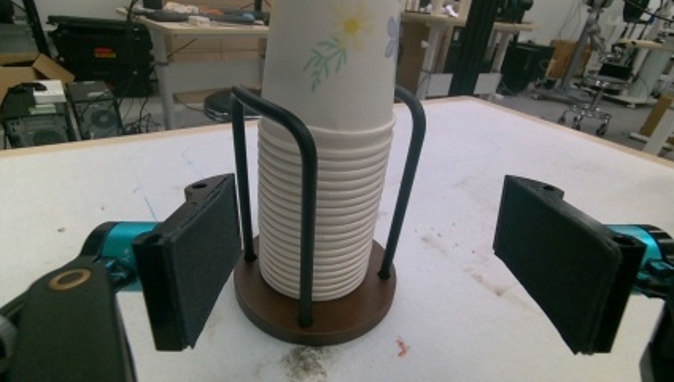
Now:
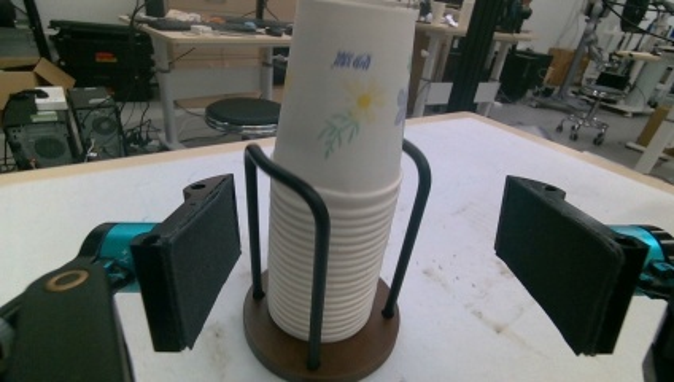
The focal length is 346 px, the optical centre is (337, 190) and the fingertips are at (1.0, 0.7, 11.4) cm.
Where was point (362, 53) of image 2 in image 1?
out of view
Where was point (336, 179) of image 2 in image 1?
[324, 114]
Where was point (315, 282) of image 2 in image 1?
[304, 228]
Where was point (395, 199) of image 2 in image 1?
[388, 143]
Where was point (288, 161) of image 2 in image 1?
[274, 98]
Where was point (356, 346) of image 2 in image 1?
[351, 304]
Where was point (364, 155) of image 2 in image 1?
[353, 87]
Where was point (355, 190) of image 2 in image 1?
[344, 127]
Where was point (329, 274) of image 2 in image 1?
[319, 223]
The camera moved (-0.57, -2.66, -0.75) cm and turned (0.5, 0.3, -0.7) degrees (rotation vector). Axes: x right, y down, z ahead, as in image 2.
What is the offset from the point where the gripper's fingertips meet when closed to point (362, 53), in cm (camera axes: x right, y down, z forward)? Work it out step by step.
Same point in image 1: out of view, so can't triangulate
Depth ≈ 13.8 cm
Right of the camera = (x - centre x) · depth / focal length = (362 - 337) · 13.8 / 346 = 1.0 cm
Down from the camera = (y - centre y) · depth / focal length = (53 - 190) · 13.8 / 346 = -5.5 cm
Offset = (right, down, depth) - fingertips = (1.0, -5.5, 13.8) - (1.0, 0.7, 11.4) = (0.0, -6.2, 2.4) cm
Between the fingers? no
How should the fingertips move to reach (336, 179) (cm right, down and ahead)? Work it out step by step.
Same point in image 1: (324, 114)
Lens distortion: small
With the camera's turn undone = (324, 114) rotated by (-0.5, -0.3, 0.7) degrees = (323, 117)
Disparity in y = 117 - 179 = -62 px
Pixels from centre = 117 - 190 = -73 px
Depth = (focal length · move down - pixels from centre · move ahead) / disparity = (346 · (-2.66) - (-73) · (-0.75)) / (-62) = (-920.36 - 54.75) / (-62) = -975.11 / (-62) = 15.7 cm
Right of the camera = (x - centre x) · depth / focal length = (336 - 337) · 15.7 / 346 = 0.0 cm
Down from the camera = (y - centre y) · depth / focal length = (179 - 190) · 15.7 / 346 = -0.5 cm
Offset = (right, down, depth) - fingertips = (0.0, -0.5, 15.7) - (1.0, 0.7, 11.4) = (-1.0, -1.2, 4.3) cm
Between the fingers? no
